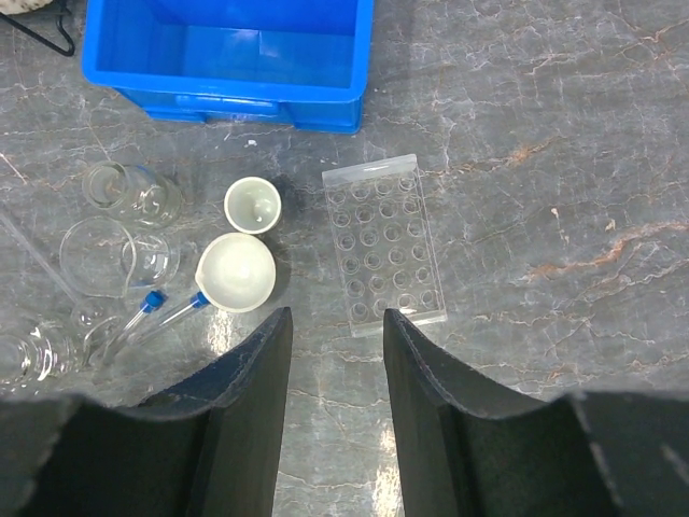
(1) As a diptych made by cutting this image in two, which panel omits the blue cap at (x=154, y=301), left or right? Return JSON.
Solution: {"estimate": "right"}
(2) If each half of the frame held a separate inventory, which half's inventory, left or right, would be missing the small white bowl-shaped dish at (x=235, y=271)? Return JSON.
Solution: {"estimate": "right"}
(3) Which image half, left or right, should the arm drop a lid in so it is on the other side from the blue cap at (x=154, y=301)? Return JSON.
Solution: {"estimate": "right"}
